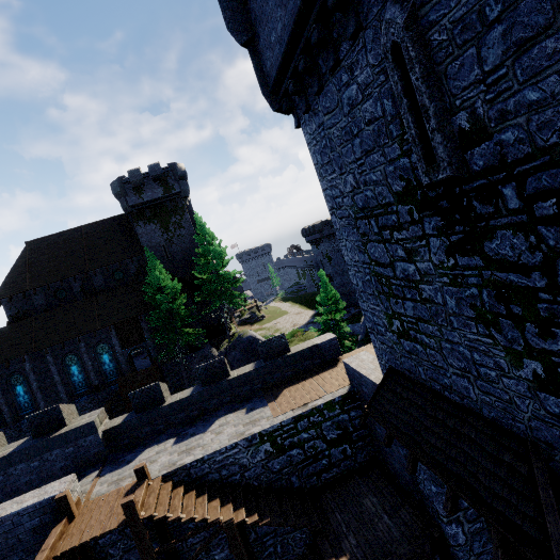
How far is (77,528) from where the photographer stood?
1014 cm

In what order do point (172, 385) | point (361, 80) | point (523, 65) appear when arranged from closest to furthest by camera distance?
point (523, 65) → point (361, 80) → point (172, 385)

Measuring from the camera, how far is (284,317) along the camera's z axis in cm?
7386

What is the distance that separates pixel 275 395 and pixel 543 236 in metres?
12.5

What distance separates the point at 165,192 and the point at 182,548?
32.8m

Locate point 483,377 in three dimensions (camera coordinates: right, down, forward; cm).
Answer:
(351, 166, 604)

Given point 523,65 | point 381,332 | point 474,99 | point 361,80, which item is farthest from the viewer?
point 381,332

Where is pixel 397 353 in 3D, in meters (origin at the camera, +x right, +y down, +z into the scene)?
(3.00, 1.87, 8.92)

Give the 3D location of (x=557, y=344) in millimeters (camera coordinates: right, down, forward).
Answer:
(3525, 804, 4446)

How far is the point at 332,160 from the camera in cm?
853

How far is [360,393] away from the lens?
41.9ft

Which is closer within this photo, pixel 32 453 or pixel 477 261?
pixel 477 261

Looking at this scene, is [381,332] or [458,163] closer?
[458,163]

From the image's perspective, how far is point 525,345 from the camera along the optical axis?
194 inches

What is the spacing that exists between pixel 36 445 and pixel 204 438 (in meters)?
6.82

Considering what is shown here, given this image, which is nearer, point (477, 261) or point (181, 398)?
point (477, 261)

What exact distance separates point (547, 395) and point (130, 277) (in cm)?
3821

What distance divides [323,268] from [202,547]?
210 feet

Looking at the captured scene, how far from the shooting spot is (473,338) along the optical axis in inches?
234

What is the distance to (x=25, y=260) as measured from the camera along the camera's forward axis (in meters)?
36.5

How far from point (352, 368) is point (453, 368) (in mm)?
6035

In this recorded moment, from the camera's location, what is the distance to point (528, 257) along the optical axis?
4.36m

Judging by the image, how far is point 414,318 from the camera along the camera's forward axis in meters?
7.51
